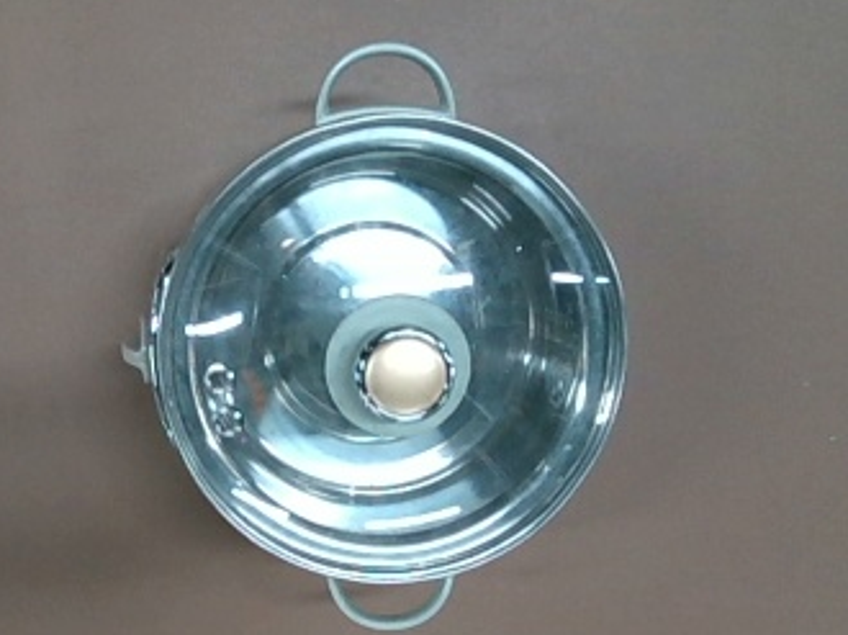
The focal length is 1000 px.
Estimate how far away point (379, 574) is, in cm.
53.8
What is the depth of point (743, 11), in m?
0.599
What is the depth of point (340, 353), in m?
0.460
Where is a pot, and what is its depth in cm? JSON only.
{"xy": [386, 374], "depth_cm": 44.2}
